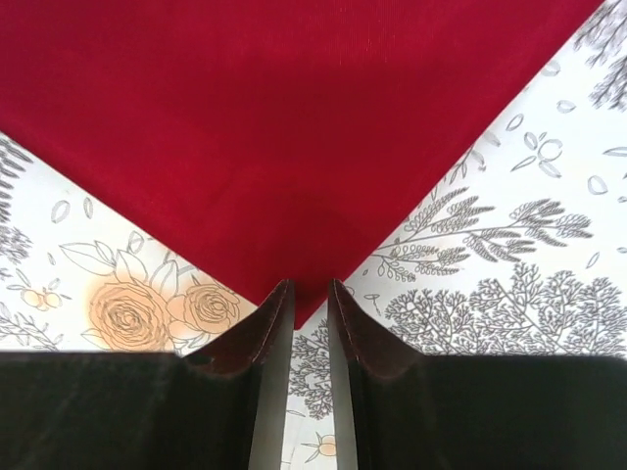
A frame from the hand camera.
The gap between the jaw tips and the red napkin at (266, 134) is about 0.061 m.
